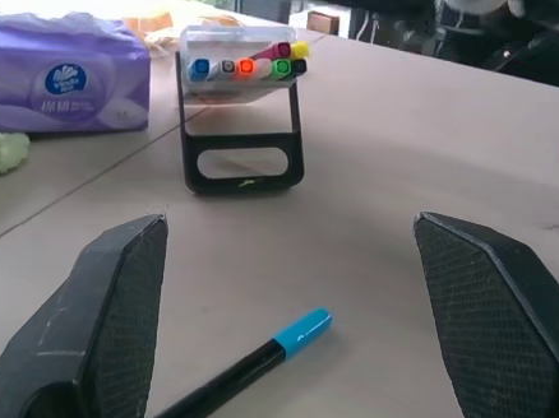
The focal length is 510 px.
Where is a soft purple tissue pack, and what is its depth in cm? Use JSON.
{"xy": [69, 73], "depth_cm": 33.7}
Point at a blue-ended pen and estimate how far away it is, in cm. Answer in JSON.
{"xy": [208, 398], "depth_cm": 19.2}
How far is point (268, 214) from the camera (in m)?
0.31
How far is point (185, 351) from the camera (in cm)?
21.7
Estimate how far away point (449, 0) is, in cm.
21.3
